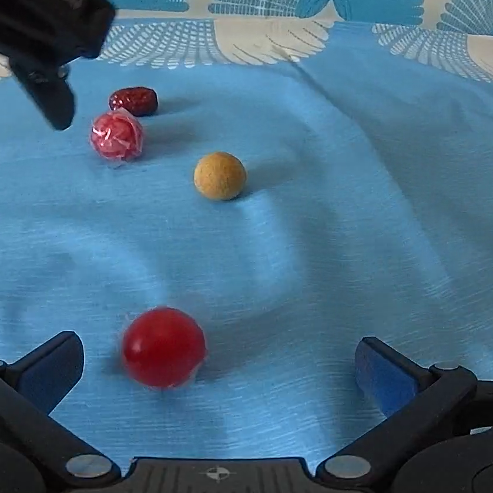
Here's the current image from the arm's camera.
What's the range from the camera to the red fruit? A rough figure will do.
14 centimetres from the camera.
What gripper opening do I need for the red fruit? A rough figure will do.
roughly 3 centimetres
